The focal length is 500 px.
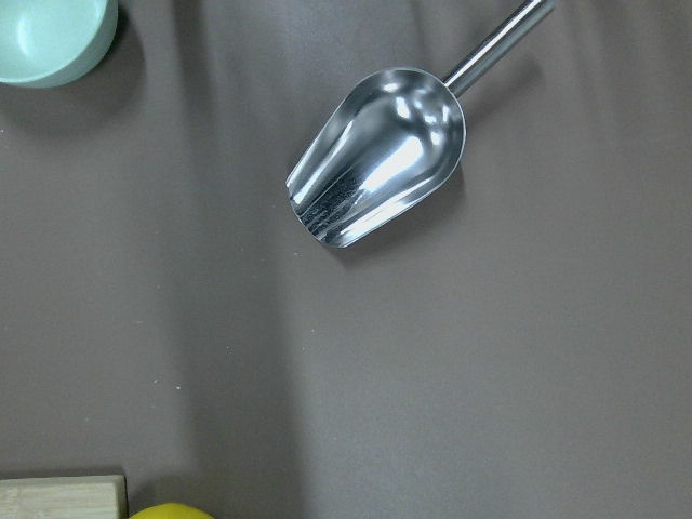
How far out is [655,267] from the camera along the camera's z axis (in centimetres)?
38.9

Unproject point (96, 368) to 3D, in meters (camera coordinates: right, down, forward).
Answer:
(-0.204, 0.090, 0.407)

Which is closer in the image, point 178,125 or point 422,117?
point 422,117

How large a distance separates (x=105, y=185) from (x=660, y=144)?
17.62 inches

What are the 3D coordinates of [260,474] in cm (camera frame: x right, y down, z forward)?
(-6.9, 17.2, 39.8)

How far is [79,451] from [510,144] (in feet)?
1.402

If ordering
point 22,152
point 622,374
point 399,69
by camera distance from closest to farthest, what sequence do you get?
point 399,69
point 622,374
point 22,152

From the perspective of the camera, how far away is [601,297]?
1.280ft

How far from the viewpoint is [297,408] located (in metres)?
0.398

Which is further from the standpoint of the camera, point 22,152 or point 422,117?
point 22,152

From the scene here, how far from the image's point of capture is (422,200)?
40.0 centimetres

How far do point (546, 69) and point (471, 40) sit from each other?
0.064 meters

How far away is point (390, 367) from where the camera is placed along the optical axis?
396mm

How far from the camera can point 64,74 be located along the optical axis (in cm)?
37.2

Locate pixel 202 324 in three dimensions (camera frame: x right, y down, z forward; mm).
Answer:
(-117, 54, 405)

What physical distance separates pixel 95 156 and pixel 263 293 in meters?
0.181

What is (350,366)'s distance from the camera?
397mm

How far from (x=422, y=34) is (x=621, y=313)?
0.272 metres

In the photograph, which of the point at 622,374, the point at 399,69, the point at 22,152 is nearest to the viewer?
the point at 399,69

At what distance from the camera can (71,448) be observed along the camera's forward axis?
15.97 inches

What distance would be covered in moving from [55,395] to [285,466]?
19.8 cm

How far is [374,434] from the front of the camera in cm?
39.4

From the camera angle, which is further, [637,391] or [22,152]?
[22,152]
